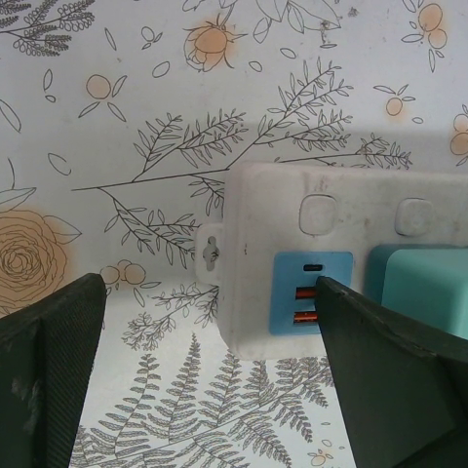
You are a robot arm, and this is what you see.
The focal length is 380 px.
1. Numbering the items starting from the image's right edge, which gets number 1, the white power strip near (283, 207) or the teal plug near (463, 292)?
the teal plug
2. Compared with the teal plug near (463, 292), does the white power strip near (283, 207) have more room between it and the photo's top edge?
no
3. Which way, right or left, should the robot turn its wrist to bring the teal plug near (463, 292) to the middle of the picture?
right
